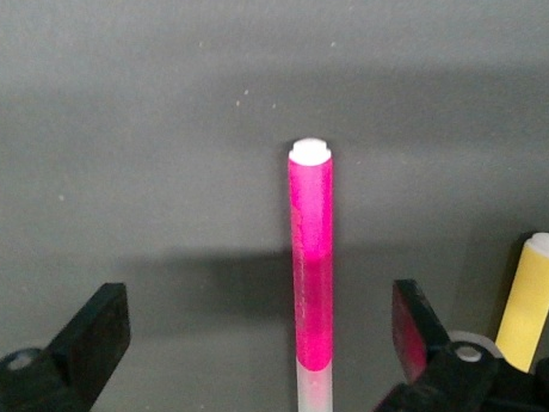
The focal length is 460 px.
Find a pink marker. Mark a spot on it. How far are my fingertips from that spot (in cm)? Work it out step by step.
Where the fingertips would meet: at (262, 312), depth ≈ 16.4 cm
Pink marker: at (309, 161), depth ≈ 16.5 cm
Ahead = object depth − fingertip depth = 16.5 − 16.4 = 0.1 cm
Right of the fingertips ≈ 1.7 cm
Down from the fingertips ≈ -5.4 cm
Straight-line distance = √(ahead² + right² + down²) = √(0.1² + 1.7² + (-5.4)²) = 5.7 cm
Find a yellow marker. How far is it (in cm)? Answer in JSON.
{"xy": [543, 254], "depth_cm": 17.8}
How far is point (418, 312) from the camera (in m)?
0.13
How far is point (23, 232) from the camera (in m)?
0.18
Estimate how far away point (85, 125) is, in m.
0.17
